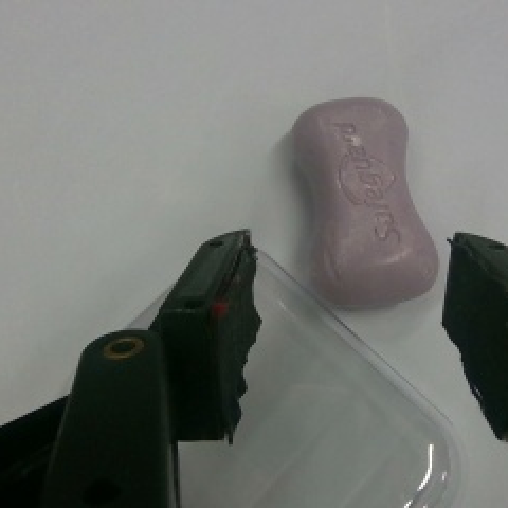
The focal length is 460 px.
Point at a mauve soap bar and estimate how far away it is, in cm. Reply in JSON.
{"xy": [375, 263], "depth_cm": 17.1}
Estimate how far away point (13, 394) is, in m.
0.185
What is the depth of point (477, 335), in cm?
8.9
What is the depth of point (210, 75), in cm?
23.7
